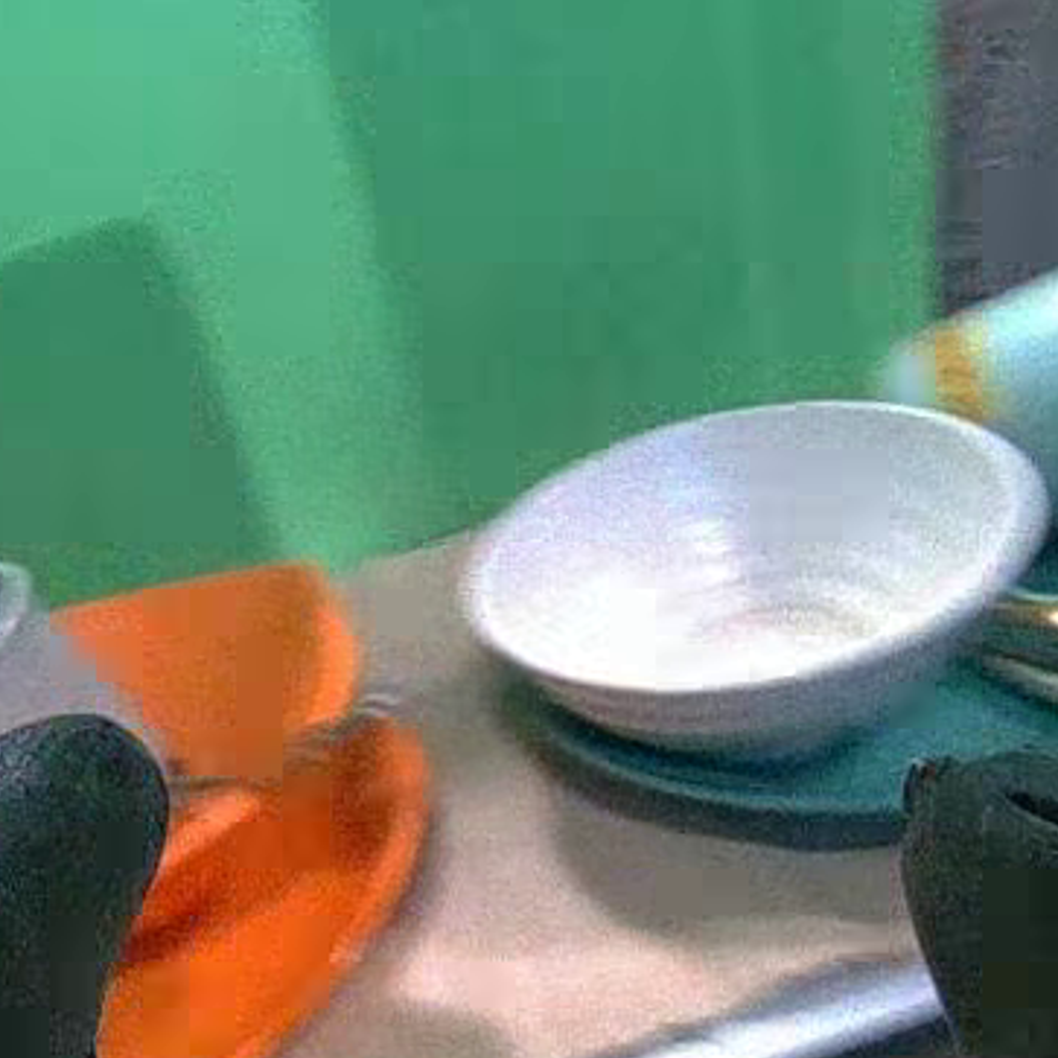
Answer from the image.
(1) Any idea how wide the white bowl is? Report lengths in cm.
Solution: 14.8 centimeters.
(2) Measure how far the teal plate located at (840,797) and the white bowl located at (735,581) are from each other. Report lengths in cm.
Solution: 9.1 centimeters.
